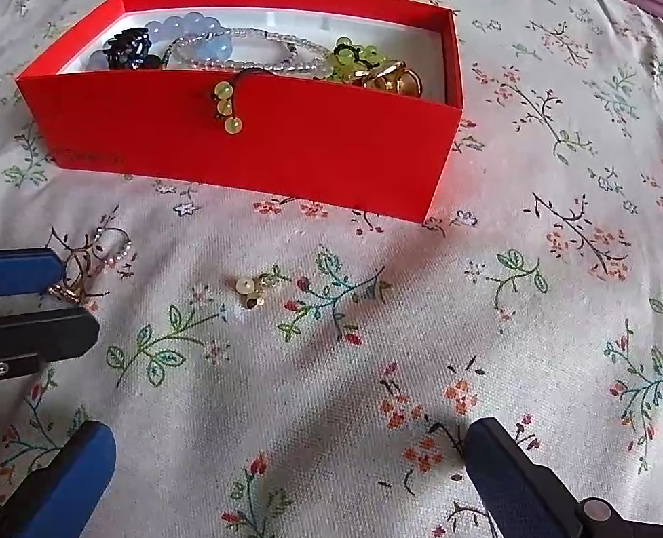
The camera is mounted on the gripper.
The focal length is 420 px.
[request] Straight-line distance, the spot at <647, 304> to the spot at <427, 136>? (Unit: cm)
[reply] Straight line: 11.9 cm.
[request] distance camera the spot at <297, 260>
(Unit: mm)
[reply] That's 146 mm.
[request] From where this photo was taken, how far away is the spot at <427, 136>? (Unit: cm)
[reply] It's roughly 12.8 cm from the lens.
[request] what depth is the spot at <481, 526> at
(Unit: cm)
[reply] Roughly 9.8 cm from the viewpoint.
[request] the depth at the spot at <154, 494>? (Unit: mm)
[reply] 102 mm, roughly.
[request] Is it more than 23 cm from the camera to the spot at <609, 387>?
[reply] Nope
